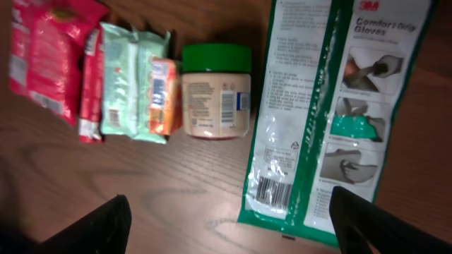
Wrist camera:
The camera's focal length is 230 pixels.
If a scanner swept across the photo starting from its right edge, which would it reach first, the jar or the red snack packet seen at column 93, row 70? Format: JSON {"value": "the jar"}
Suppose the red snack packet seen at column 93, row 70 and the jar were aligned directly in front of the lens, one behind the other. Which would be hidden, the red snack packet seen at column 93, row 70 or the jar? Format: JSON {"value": "the red snack packet"}
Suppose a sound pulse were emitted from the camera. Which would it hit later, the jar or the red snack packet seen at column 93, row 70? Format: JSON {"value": "the red snack packet"}
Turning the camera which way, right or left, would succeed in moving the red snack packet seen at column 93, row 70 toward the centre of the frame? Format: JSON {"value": "left"}
